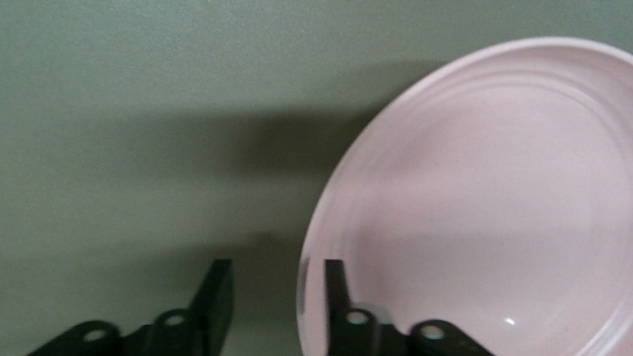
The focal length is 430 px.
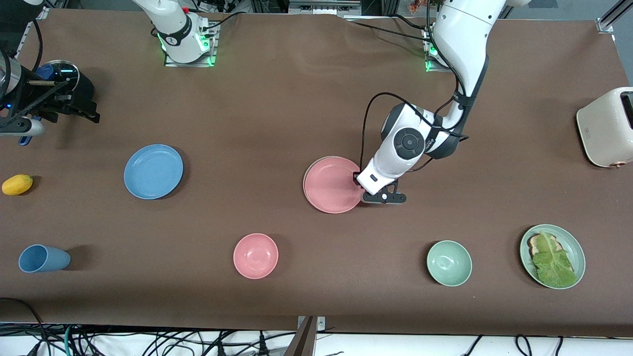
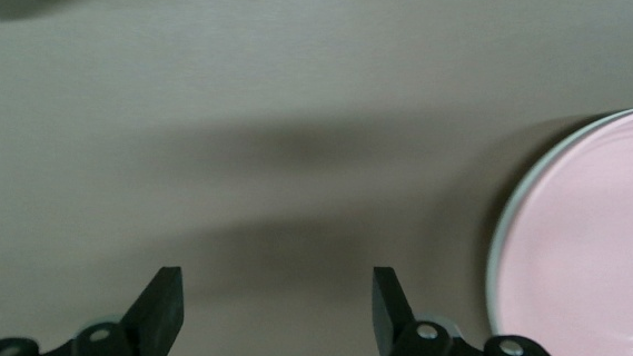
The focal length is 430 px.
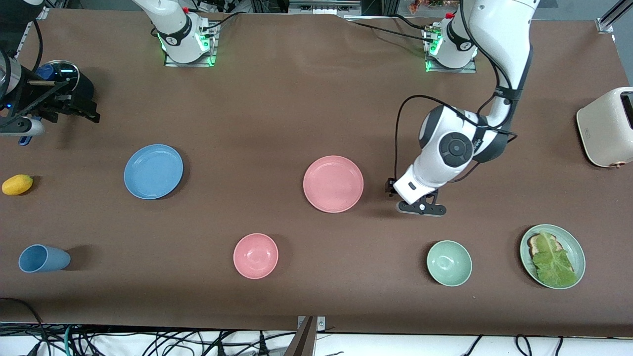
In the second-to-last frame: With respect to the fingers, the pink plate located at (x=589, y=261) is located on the right.
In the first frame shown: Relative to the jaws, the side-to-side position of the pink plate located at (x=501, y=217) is 10.7 cm to the right.
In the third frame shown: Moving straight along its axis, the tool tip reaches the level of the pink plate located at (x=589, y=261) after 9.7 cm.
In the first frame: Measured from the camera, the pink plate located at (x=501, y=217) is 21.0 cm away.
